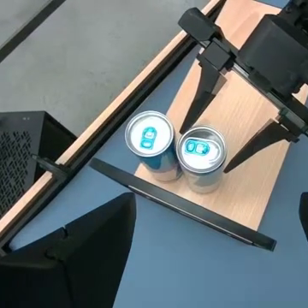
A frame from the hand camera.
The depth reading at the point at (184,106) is 450 millimeters.
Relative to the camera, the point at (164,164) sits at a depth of 326 millimeters.
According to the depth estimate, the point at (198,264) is 415 millimeters from the camera.
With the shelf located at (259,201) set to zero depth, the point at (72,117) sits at 1097 millimeters.
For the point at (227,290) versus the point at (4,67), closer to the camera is the point at (227,290).
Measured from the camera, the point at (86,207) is 471 millimeters away.
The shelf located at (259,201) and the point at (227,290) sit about 141 millimeters from each other.
